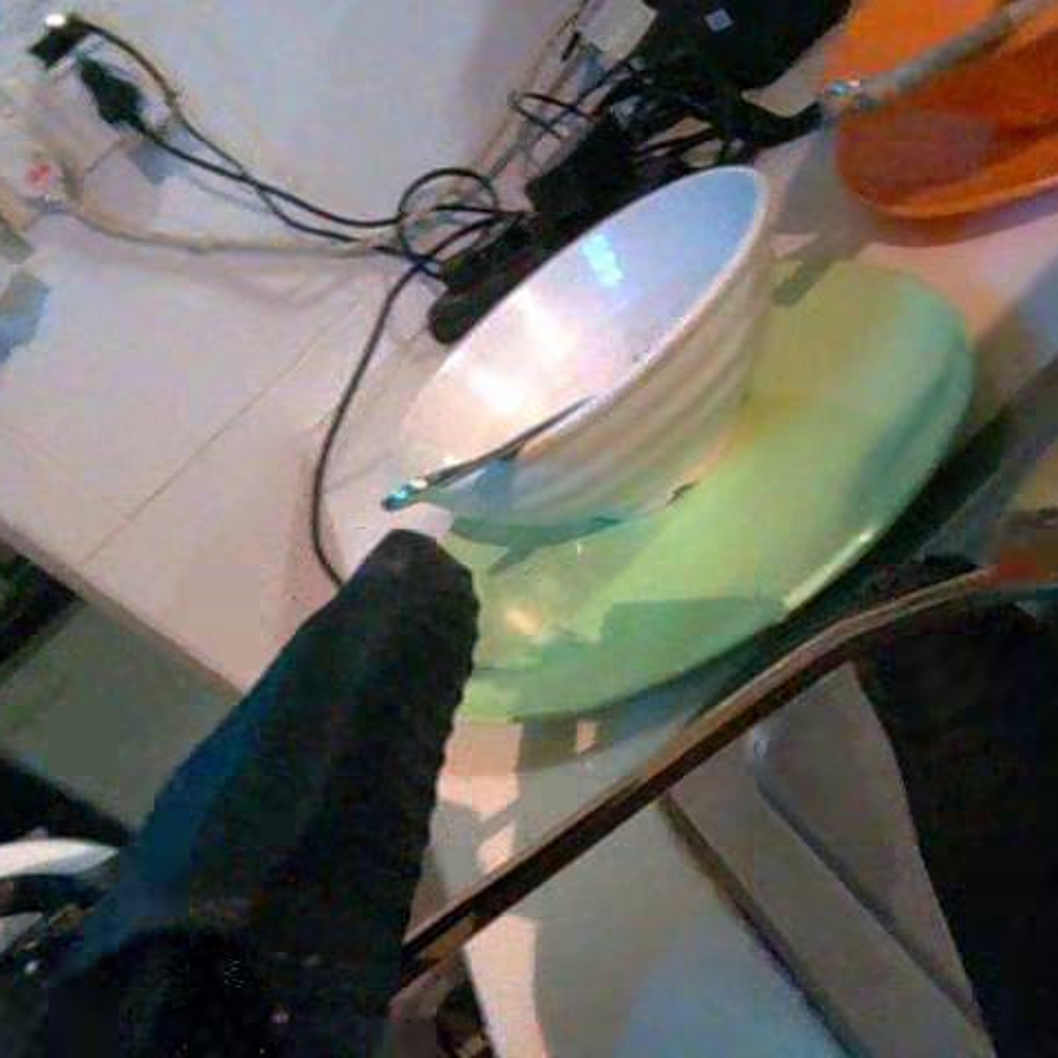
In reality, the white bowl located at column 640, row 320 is 0.12 metres wide.
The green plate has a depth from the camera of 0.29 metres.
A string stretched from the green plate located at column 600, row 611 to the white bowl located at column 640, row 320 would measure 0.12 metres.
